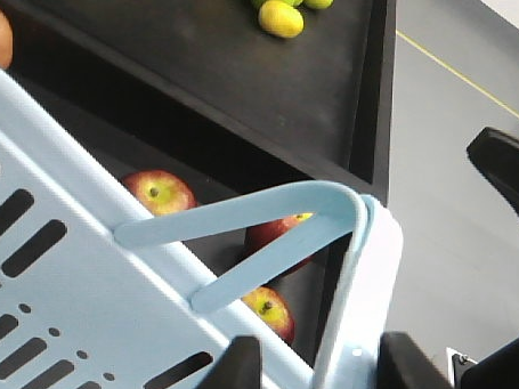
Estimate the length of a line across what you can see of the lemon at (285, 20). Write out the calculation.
Physical span ~ 7.4 cm
Edges: (259, 12), (303, 26)
Span in pixels = sqrt((303 - 259)**2 + (26 - 12)**2) = 46 px
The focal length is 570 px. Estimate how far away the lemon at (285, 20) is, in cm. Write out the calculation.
Depth = focal length * physical span / span in pixels = 570 * 7.4 / 46 = 91.7 cm
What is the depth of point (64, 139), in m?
0.230
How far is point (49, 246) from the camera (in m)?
0.243
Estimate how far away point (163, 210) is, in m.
0.484
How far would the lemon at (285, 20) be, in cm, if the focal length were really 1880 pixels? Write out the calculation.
Depth = focal length * physical span / span in pixels = 1880 * 7.4 / 46 = 302.4 cm
